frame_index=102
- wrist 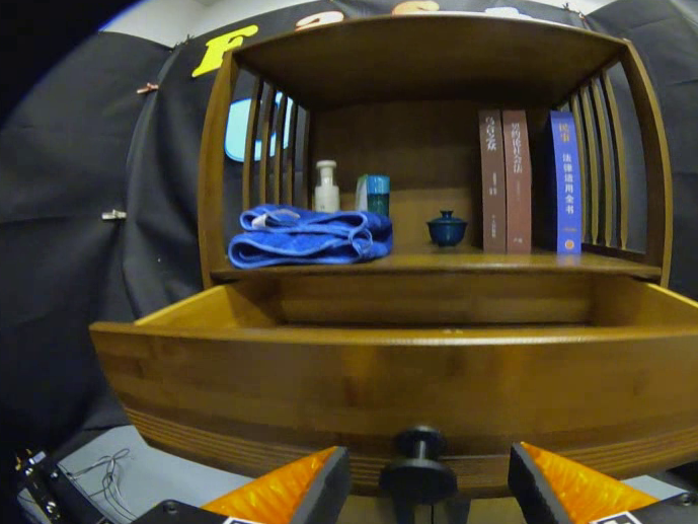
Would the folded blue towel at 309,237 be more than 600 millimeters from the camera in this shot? no
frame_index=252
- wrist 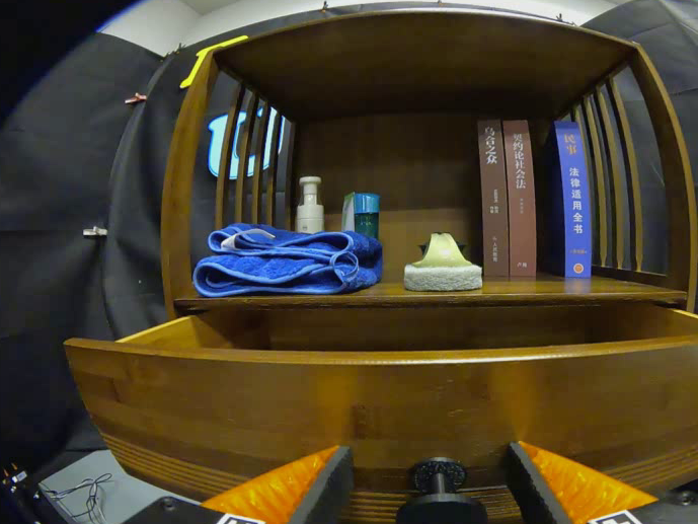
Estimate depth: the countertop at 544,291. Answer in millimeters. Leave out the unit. 249
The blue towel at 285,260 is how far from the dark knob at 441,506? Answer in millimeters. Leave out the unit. 261
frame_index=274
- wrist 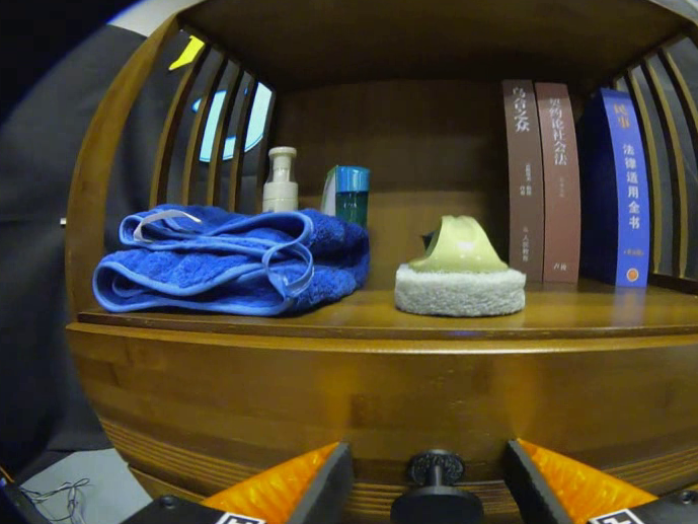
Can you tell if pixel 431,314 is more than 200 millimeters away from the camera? no
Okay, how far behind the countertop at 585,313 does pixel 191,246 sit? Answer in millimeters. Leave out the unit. 43
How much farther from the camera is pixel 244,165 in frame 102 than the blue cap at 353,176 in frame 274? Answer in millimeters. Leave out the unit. 100
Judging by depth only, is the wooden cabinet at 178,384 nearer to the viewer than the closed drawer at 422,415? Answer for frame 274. no
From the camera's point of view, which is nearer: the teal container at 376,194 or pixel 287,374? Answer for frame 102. pixel 287,374
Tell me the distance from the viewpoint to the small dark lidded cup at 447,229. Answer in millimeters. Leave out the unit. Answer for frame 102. 529
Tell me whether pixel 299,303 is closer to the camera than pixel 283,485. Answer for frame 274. no
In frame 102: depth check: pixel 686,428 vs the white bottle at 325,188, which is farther white bottle at 325,188
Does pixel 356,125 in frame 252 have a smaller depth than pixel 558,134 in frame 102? no
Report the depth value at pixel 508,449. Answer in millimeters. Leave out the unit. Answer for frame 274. 108
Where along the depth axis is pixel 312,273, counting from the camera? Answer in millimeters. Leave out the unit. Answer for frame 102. 348
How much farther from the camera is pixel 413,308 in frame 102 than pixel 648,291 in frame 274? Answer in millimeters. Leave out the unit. 226
